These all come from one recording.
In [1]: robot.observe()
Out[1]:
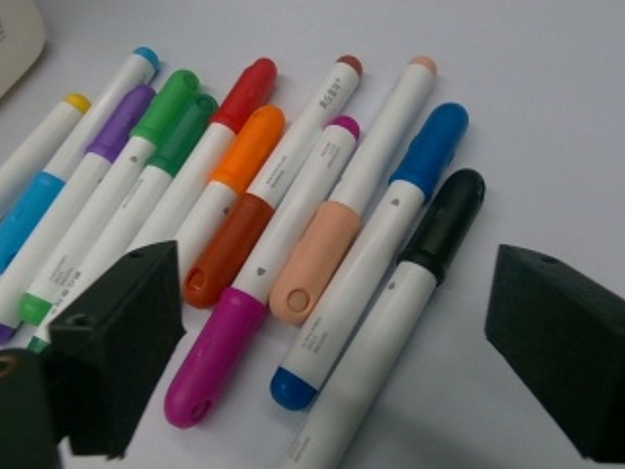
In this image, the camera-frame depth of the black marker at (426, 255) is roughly 6.0 inches.
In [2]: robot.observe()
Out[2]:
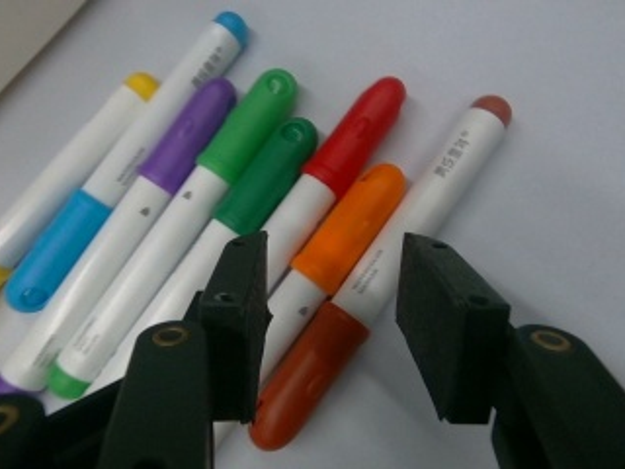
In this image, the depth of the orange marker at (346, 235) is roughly 5.5 inches.
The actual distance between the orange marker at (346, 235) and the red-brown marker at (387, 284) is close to 0.8 inches.
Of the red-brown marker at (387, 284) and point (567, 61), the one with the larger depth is point (567, 61).
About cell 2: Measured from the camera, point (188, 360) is 2.4 inches away.
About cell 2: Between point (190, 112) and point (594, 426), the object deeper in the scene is point (190, 112).
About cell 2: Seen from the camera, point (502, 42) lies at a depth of 6.4 inches.
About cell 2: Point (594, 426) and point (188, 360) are 2.1 inches apart.
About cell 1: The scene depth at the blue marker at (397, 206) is 6.5 inches.
